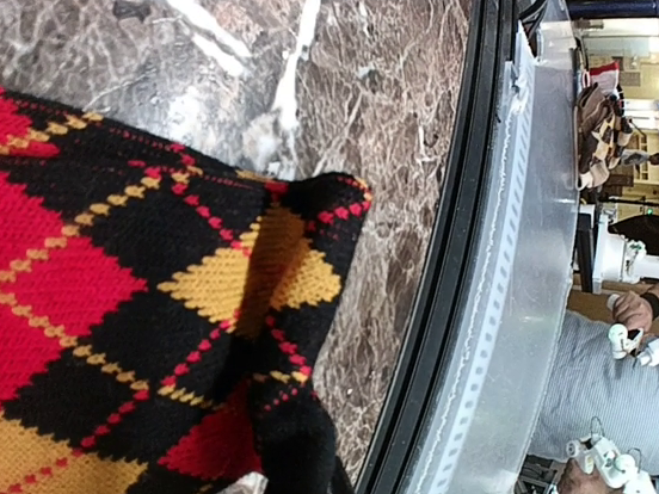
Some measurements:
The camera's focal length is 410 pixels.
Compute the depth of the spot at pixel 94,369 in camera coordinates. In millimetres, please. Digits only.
61
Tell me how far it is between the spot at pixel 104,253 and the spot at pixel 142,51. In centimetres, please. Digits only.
4.3
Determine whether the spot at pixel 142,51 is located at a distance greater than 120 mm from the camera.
No
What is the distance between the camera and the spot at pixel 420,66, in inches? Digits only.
6.1
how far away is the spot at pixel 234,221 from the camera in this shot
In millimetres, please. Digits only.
81
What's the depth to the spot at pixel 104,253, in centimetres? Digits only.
6.1
